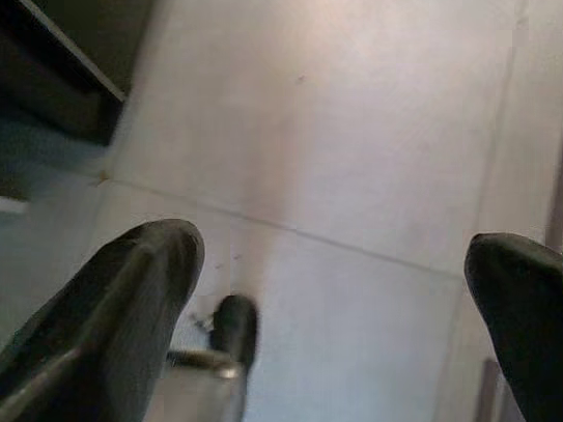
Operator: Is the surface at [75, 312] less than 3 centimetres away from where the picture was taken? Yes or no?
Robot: No.
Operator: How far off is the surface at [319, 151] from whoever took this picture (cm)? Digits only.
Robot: 64.4
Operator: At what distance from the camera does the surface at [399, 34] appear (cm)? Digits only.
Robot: 66.5
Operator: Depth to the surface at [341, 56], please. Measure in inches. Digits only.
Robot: 26.0
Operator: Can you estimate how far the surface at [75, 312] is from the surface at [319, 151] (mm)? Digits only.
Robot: 599
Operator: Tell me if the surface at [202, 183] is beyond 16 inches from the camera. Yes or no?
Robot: Yes.
